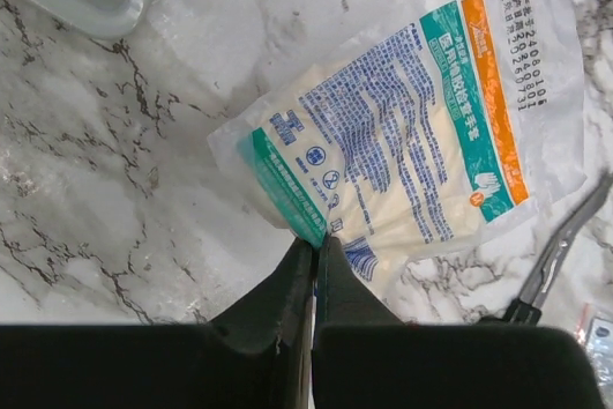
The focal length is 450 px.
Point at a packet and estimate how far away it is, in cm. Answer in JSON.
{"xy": [430, 136], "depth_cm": 15.0}
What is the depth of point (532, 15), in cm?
14.4
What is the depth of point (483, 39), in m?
0.143
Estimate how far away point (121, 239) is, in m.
0.175
